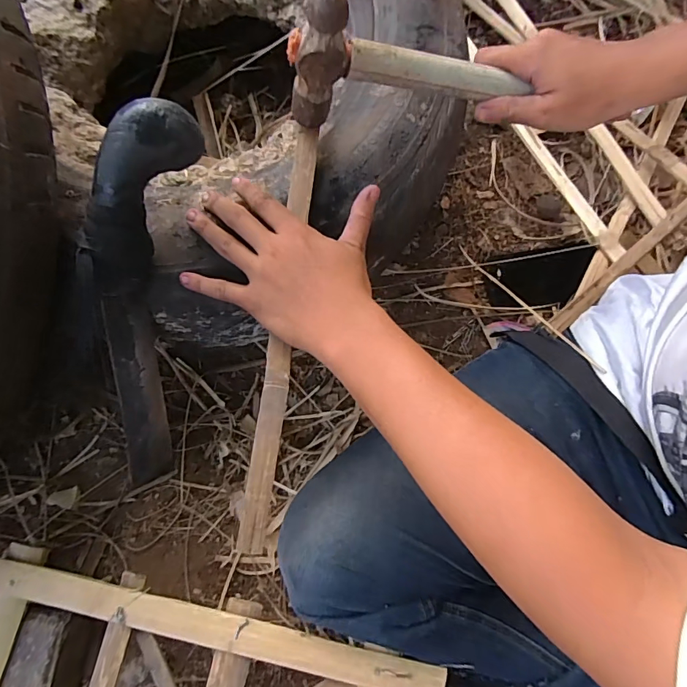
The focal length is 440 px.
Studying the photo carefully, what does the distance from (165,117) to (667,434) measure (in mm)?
409

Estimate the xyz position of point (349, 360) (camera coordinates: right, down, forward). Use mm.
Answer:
(4, 11, 284)

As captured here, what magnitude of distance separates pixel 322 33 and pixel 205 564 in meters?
0.502

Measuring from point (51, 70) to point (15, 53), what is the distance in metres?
0.220

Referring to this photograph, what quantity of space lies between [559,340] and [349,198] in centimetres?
25.3

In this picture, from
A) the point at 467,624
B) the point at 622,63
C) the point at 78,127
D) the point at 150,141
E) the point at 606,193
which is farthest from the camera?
the point at 606,193

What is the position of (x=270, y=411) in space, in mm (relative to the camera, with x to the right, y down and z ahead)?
(-56, 52, 337)

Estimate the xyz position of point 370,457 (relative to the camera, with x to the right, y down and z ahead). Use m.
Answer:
(0.024, 0.101, 0.389)

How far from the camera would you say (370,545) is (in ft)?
1.126

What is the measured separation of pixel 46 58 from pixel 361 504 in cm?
55.3

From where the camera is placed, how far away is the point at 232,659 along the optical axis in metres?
0.394

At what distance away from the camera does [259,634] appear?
1.285ft

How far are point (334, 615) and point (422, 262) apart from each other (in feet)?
1.376

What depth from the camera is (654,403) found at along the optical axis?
1.091 ft

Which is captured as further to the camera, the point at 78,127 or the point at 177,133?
the point at 78,127

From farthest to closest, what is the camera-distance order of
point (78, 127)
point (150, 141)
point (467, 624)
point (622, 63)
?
point (78, 127)
point (467, 624)
point (622, 63)
point (150, 141)

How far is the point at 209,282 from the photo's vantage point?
34.5 cm

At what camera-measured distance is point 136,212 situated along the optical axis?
12.08 inches

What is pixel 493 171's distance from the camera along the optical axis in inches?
24.66

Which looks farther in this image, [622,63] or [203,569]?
[203,569]

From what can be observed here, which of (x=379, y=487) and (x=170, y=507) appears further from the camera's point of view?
(x=170, y=507)

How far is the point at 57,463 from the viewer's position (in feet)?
1.677

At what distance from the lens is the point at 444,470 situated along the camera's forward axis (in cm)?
23.4
